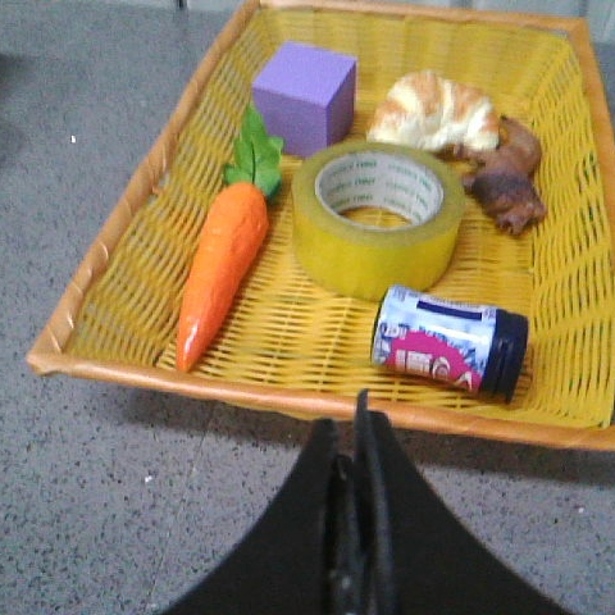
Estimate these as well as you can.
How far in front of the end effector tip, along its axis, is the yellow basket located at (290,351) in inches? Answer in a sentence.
The approach-axis offset between the TCP and the yellow basket is 9.5 inches.

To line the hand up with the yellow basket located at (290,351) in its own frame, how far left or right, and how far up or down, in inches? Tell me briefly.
Shift 1.3 inches to the left and 3.7 inches down.

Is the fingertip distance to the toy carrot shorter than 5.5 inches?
No.

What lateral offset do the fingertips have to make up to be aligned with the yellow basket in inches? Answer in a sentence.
Relative to the jaws, the side-to-side position of the yellow basket is 1.3 inches to the left.

